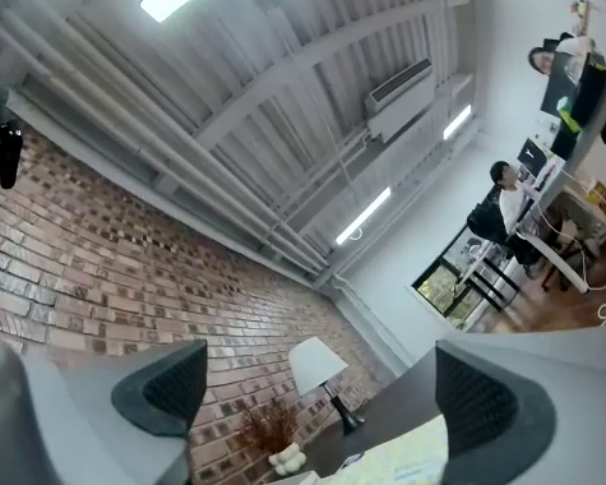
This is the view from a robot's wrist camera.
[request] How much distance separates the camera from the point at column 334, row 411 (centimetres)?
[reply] About 96 cm
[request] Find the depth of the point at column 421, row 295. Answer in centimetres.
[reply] About 318 cm
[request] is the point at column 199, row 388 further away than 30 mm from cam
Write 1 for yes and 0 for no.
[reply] 1
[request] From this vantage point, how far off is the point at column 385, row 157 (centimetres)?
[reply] About 277 cm
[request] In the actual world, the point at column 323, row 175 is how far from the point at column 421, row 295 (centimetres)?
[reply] About 280 cm
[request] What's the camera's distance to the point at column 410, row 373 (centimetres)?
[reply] About 66 cm
